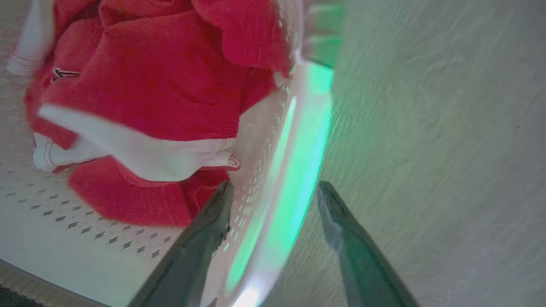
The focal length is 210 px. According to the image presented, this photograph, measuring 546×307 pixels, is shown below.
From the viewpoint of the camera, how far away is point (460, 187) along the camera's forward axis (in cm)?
22.4

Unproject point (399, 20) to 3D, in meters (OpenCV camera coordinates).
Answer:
(0.115, -0.119, 0.183)

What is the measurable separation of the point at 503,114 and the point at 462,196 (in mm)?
94

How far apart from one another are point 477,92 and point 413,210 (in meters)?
0.138

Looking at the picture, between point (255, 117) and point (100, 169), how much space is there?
0.465 ft

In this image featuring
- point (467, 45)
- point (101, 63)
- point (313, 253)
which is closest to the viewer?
point (101, 63)

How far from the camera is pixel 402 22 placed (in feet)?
0.601

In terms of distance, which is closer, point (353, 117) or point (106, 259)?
point (106, 259)

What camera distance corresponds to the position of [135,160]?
0.137 metres

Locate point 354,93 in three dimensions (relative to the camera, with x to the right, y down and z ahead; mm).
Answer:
(82, -59, 207)

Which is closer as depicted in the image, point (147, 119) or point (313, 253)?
point (147, 119)

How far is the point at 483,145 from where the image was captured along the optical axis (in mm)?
207

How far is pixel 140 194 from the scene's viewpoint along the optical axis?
18.2cm

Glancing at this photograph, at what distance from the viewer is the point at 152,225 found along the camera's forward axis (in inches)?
7.45

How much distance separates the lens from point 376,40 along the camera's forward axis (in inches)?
7.50

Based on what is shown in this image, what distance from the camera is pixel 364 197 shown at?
0.243 m

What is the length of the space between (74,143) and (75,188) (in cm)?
4.0

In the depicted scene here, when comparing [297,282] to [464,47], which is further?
[297,282]

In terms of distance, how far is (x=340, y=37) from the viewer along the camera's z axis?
0.633 feet

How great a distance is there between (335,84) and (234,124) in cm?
11.0

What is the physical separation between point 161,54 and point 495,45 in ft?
0.922

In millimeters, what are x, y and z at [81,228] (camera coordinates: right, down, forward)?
(-160, 64, 171)

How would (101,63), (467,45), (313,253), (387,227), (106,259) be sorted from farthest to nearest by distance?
(313,253) > (387,227) > (467,45) > (106,259) > (101,63)
